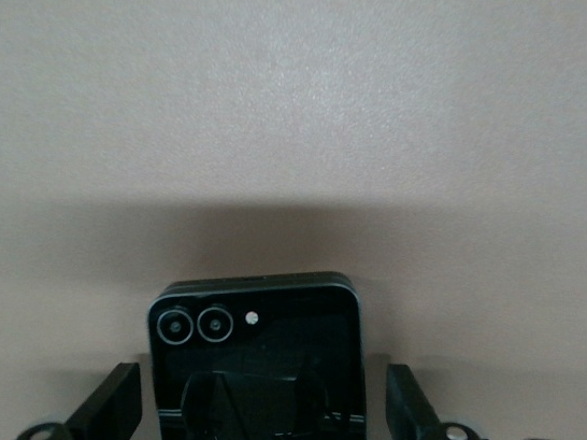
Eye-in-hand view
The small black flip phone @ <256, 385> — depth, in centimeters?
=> The small black flip phone @ <256, 385> sits about 13.0 centimeters away.
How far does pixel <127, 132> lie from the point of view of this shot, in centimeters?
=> Estimated at 13.8 centimeters.
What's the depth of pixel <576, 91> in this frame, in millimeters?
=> I'd estimate 139 millimeters.
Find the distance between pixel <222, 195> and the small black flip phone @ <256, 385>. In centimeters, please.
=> Roughly 6.2 centimeters.
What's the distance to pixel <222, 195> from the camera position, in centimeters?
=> It's about 14.1 centimeters away.
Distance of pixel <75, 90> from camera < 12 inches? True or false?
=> True
